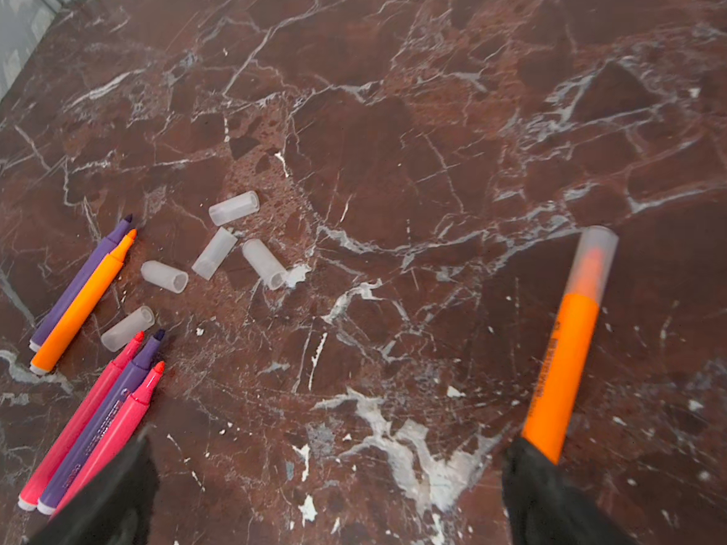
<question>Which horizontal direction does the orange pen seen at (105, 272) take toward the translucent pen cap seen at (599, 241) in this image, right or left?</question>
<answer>right</answer>
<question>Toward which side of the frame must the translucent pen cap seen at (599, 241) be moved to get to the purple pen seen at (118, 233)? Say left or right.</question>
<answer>left</answer>
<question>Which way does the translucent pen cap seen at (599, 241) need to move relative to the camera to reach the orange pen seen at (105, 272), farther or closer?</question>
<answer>farther</answer>
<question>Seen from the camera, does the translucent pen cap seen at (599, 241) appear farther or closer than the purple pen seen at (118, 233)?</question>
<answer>closer</answer>
